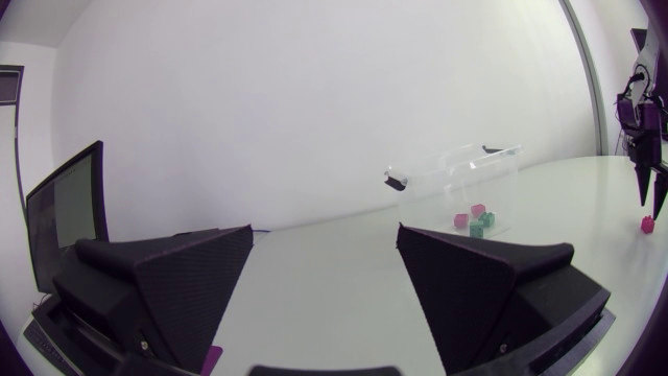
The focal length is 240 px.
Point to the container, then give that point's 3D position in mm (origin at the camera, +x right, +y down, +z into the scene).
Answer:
[491,166], at (304, -7, 354)

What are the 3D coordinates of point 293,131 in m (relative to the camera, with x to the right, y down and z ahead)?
(-0.104, -0.134, 0.797)

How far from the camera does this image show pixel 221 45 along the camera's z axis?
0.761m

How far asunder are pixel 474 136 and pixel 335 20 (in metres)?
0.655

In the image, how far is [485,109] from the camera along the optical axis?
719 mm

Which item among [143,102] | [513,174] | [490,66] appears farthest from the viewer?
[143,102]

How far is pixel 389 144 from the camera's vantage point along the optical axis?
77.6 centimetres

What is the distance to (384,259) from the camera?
463 mm

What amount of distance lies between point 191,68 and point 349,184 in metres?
0.771

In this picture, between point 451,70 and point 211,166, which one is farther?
point 211,166

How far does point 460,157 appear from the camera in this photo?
526 mm

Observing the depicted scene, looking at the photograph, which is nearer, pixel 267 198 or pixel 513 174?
pixel 513 174

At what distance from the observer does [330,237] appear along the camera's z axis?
26.04 inches

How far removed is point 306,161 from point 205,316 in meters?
0.752

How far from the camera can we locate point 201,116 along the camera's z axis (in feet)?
2.663

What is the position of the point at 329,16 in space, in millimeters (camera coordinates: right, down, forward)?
(18, -552, 719)

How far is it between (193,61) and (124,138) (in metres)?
0.538

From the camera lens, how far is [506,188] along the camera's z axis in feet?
1.235
